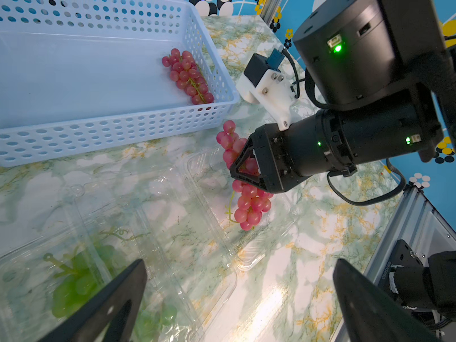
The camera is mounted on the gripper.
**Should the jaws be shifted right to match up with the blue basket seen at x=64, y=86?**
No

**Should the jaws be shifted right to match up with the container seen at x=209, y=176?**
No

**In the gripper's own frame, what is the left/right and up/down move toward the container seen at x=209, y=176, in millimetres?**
48 millimetres left, then 90 millimetres down

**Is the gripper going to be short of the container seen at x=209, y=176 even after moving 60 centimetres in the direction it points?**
No

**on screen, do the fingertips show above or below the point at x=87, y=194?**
Below

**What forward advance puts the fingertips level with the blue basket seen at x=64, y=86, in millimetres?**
About 269 millimetres

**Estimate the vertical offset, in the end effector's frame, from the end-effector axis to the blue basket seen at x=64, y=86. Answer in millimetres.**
48 millimetres up

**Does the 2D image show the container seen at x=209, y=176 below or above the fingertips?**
Above

